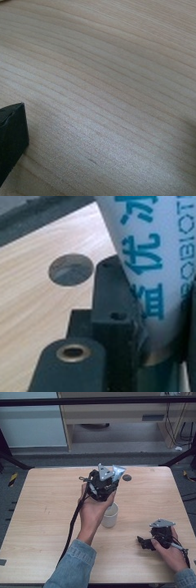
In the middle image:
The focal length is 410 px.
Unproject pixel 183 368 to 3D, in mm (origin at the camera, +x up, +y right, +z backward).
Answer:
(-18, 21, -101)

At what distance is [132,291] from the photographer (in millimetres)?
89

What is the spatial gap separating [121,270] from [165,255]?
1.6cm

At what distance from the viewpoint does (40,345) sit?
1.260 ft

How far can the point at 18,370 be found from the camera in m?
0.37

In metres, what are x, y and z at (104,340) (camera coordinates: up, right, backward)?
(-0.009, 0.001, -0.078)

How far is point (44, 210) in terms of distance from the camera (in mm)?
1494

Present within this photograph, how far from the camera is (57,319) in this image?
1.318 feet

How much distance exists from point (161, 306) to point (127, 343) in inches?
0.59

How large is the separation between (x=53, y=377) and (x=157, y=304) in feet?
0.10

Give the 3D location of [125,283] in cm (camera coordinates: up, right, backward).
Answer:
(0.2, 0.6, -9.0)

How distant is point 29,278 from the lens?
443 mm

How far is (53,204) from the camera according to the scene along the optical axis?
1513mm

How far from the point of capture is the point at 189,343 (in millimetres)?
95

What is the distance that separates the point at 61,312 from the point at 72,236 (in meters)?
0.11

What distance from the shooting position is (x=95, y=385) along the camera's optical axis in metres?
0.07
